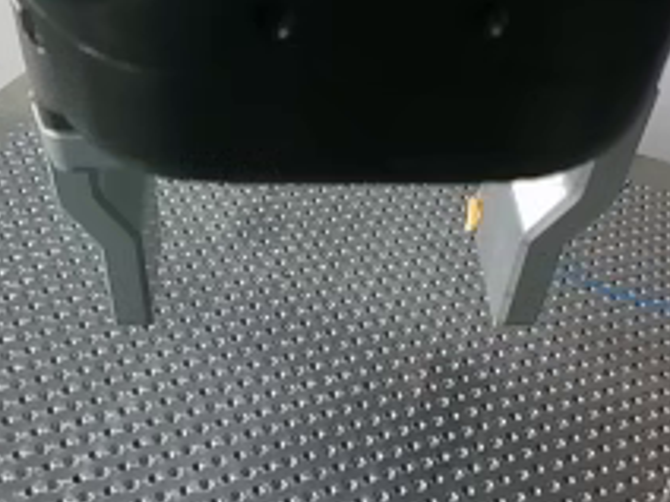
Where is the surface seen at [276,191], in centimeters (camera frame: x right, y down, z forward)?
(-5.1, -5.3, 84.3)

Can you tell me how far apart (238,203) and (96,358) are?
0.225 metres

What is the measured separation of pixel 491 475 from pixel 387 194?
12.50 inches

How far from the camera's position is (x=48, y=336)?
2.115ft

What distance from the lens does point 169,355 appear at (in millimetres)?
654

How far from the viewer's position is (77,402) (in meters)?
0.602

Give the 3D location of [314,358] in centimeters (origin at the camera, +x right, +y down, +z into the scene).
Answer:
(-1.5, 7.6, 68.0)

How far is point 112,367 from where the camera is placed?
632 millimetres

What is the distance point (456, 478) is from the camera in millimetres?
619

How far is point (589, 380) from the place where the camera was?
72.1 cm

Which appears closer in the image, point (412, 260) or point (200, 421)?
point (200, 421)

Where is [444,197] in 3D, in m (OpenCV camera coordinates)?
(0.099, -0.049, 0.887)

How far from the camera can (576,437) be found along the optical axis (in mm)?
671

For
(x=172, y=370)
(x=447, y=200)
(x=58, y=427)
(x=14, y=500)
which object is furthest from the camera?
(x=447, y=200)

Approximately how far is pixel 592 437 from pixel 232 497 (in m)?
0.259

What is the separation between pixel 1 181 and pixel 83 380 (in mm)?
235

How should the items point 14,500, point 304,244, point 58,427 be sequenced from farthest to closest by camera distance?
point 304,244
point 58,427
point 14,500

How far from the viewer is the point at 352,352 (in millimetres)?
694

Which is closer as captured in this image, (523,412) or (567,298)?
(523,412)

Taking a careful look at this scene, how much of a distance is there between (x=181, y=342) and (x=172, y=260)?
0.092m

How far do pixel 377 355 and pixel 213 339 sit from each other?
120 millimetres

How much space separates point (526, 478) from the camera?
2.071ft

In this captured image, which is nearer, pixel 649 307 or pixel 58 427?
pixel 58 427
